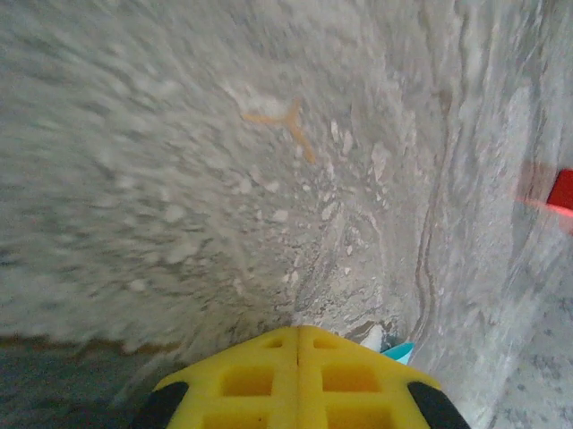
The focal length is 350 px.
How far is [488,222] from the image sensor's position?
0.182 meters

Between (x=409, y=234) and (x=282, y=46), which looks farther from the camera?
(x=409, y=234)

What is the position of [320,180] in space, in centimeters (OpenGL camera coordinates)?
(0.7, 0.8, -8.1)

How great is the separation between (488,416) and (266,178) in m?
0.647

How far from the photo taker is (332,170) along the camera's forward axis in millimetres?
83

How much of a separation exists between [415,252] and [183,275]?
9.5 cm

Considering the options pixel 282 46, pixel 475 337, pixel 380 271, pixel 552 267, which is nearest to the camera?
pixel 282 46

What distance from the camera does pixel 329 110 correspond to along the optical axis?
7.5cm

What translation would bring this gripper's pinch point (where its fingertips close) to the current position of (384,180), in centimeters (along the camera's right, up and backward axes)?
(2.5, 4.5, -0.7)

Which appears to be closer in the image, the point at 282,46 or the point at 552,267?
the point at 282,46

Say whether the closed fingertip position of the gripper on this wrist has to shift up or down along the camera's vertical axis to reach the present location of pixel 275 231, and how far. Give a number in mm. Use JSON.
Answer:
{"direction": "up", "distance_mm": 31}

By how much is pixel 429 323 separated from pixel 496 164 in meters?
0.082

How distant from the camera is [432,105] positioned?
104mm

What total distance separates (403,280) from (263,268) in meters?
0.075

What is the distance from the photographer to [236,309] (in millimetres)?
78

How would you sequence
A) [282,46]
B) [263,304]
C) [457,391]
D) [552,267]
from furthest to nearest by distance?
1. [552,267]
2. [457,391]
3. [263,304]
4. [282,46]

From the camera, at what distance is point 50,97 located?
0.042 meters

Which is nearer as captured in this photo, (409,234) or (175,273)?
(175,273)

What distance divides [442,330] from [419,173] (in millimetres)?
121

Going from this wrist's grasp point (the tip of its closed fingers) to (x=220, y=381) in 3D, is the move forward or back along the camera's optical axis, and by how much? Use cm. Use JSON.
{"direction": "back", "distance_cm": 2.6}

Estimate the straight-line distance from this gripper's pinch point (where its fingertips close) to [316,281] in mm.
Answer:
18

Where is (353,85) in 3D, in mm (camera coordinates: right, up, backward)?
(14, 29, -78)

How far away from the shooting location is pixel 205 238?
0.065 metres

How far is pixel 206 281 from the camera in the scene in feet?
0.226

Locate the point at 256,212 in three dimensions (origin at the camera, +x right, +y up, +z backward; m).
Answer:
(-0.007, 0.001, -0.072)

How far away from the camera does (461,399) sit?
1.049 feet

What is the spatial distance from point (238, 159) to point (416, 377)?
0.052 metres
